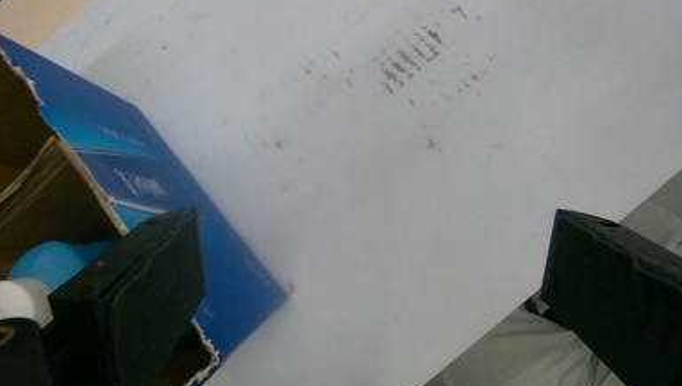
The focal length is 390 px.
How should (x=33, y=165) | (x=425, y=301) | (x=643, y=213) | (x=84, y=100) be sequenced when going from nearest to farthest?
(x=33, y=165) < (x=84, y=100) < (x=425, y=301) < (x=643, y=213)

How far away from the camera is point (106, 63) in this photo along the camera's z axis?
386mm

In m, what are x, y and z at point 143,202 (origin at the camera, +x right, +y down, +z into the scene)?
(-0.126, 0.006, 0.243)

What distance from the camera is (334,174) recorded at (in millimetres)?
364

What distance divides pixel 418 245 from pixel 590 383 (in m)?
0.289

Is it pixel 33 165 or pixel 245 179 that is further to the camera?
pixel 245 179

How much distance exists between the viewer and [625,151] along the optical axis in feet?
1.152

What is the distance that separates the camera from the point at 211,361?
0.635 feet

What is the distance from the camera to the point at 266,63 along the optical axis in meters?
0.376

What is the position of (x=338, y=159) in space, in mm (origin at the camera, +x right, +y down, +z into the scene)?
(-3, -31, 365)

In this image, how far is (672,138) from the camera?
35.0cm

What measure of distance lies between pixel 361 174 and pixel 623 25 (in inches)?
10.90

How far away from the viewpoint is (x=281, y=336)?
0.355 metres

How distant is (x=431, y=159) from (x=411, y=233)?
7.0 cm

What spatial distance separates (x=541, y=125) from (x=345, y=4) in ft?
0.715

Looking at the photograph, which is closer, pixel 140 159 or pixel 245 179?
pixel 140 159

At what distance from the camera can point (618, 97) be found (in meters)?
0.355

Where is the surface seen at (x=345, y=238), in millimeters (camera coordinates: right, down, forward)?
(4, 42, 359)

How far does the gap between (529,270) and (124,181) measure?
33.3 centimetres

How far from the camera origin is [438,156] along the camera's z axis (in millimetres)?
360

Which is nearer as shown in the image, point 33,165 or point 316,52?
point 33,165

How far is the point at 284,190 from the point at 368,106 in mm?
112

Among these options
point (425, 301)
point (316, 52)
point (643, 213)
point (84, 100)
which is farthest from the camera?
point (643, 213)
